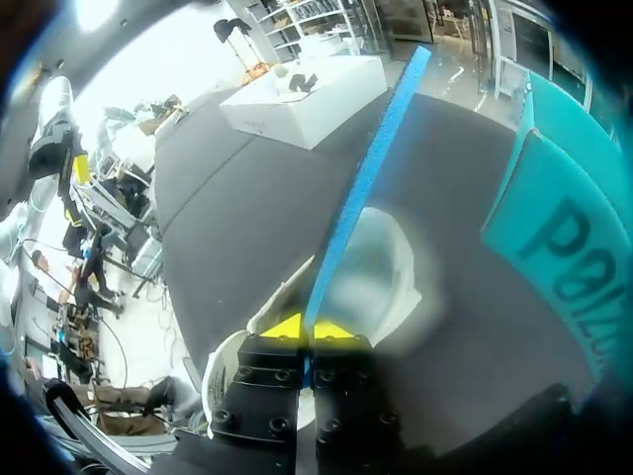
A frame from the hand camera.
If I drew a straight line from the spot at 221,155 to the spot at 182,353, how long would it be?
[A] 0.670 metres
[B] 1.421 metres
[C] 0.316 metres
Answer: [B]
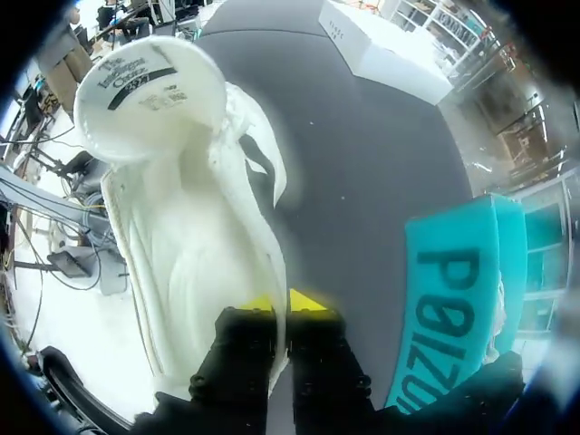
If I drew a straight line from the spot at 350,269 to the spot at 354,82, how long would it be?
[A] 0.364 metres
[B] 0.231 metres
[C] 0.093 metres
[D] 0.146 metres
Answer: [A]
